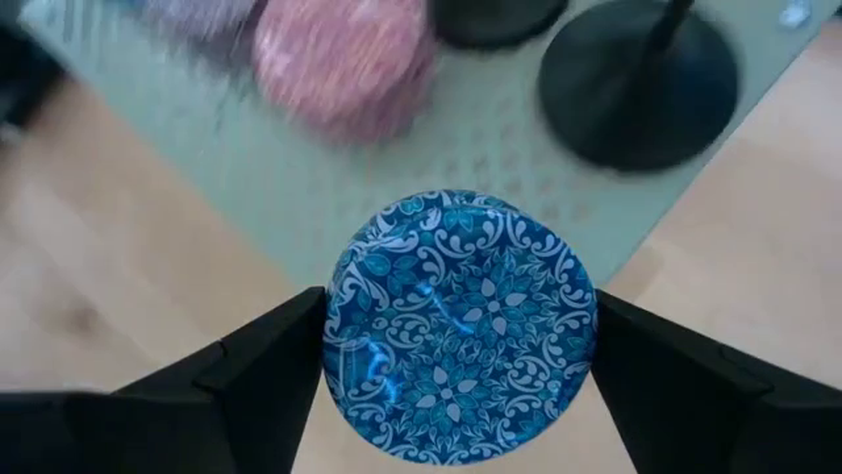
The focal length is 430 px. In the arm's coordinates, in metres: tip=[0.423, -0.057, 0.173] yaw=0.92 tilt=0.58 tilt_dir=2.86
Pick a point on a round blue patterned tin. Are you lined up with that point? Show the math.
Round blue patterned tin: pixel (459, 324)
Going straight down, the gripper lands at: (459, 307)
Gap right in the image ~ 0.003 m
Gap up in the image ~ -0.004 m
Image right, in the arm's axes = (cos(yaw), sin(yaw)) = (cos(0.92), sin(0.92)) = (0.606, 0.796)
Image up, in the arm's axes = (-sin(yaw), cos(yaw)) = (-0.796, 0.606)
Move = gap right * image right + gap up * image up = 0.003 * (0.606, 0.796) + (-0.004) * (-0.796, 0.606) = (0.005, 0.000) m
Target = tip + move = (0.423, -0.057) + (0.005, 0.000) = (0.428, -0.057) m
Length of the move = sqrt(0.005**2 + 0.000**2) = 0.005 m
Lined up (within 0.02 m)? 0.005 < 0.02, so yes
